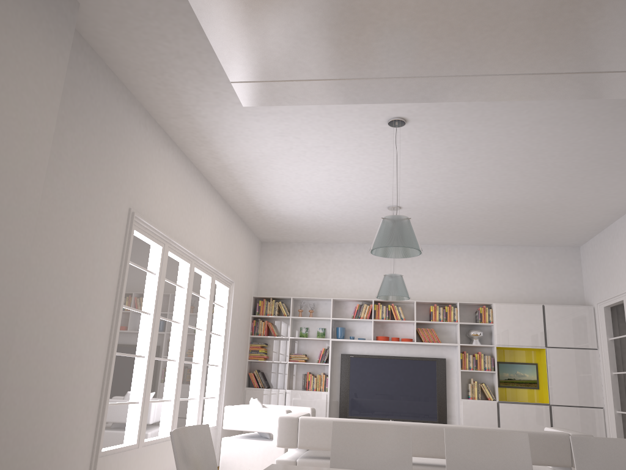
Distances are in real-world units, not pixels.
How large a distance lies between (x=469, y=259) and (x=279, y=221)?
3.29 meters

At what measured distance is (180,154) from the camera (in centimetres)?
587

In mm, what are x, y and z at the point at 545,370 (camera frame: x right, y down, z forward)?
(3516, 2219, 8193)

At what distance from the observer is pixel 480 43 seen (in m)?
3.55

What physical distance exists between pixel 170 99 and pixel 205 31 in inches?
54.8

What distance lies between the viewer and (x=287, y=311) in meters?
8.97

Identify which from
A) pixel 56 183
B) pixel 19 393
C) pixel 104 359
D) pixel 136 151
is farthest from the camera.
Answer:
pixel 136 151

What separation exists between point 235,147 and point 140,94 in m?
1.26

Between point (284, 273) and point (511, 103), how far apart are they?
565 centimetres

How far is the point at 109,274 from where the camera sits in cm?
441

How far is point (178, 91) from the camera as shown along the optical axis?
15.4ft

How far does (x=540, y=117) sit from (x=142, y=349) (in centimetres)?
422

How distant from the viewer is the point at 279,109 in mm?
4919

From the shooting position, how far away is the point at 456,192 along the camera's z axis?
675 centimetres

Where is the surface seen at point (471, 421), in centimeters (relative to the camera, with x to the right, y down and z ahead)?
(234, 293, 804)

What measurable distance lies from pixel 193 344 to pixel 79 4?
13.3ft

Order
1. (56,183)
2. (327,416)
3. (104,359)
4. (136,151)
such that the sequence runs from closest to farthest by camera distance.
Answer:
(56,183)
(104,359)
(136,151)
(327,416)

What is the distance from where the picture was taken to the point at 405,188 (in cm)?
671

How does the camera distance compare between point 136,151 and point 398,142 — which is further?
point 398,142

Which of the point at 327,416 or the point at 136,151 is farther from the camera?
the point at 327,416

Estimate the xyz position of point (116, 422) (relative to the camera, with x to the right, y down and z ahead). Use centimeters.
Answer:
(-169, 170, 465)

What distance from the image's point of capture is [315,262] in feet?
31.0

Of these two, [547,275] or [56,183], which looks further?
[547,275]
